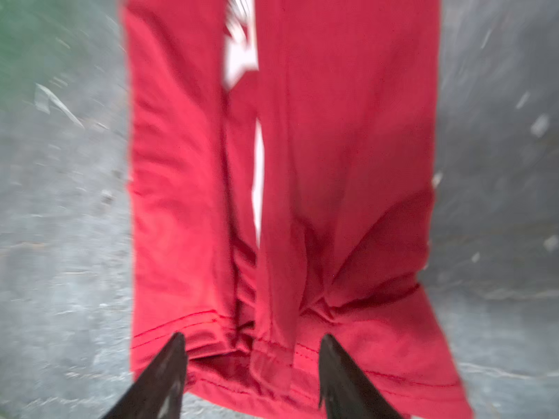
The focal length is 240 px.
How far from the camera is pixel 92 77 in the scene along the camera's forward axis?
0.197 metres

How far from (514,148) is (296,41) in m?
0.135

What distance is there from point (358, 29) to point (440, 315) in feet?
0.548

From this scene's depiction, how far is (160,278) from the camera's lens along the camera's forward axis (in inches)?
6.94

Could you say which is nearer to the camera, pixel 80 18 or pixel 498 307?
pixel 498 307

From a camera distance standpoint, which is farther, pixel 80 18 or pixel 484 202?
pixel 80 18

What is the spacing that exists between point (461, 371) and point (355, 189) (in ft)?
0.372

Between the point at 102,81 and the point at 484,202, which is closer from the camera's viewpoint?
the point at 484,202

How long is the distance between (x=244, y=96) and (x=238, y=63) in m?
0.024

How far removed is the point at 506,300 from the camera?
14.2 cm

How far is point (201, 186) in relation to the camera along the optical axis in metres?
0.172

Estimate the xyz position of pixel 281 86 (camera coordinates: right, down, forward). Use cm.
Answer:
(0.0, -7.7, 15.7)

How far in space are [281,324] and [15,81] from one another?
35.1 cm

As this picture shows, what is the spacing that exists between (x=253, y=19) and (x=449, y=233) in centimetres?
18.0

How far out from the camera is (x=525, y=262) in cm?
13.9

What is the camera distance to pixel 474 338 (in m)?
0.145

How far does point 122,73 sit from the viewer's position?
0.625 ft

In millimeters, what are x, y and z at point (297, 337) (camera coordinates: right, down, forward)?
(10, 78, 154)

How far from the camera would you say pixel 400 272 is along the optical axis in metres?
0.142

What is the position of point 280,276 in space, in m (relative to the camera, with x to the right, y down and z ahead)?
(-0.001, 0.038, 0.144)

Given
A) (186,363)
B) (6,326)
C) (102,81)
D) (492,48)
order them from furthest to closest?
1. (6,326)
2. (102,81)
3. (492,48)
4. (186,363)

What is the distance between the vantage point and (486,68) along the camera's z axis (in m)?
0.141

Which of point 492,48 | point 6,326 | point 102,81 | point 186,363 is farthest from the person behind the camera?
point 6,326
